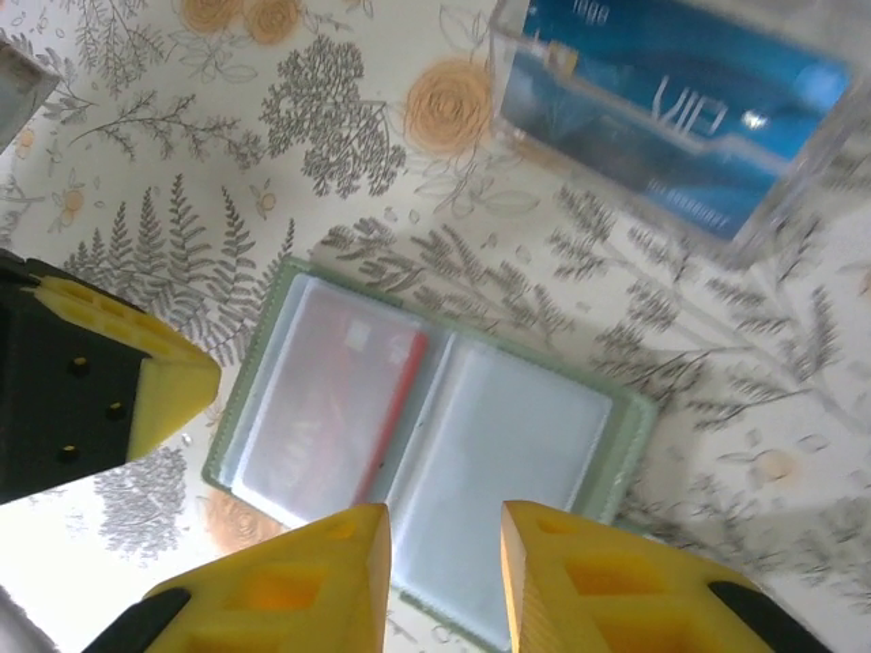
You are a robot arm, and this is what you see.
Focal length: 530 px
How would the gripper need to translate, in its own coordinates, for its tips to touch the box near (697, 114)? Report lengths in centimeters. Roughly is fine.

7 right, 6 up and 9 forward

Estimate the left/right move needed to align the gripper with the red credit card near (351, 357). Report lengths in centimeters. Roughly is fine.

3 left

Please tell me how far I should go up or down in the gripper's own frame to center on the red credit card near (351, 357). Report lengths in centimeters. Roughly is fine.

3 down

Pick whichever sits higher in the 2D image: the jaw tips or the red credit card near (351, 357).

the red credit card near (351, 357)

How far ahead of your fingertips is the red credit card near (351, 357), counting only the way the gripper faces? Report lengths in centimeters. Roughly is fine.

11

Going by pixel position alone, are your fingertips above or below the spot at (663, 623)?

above

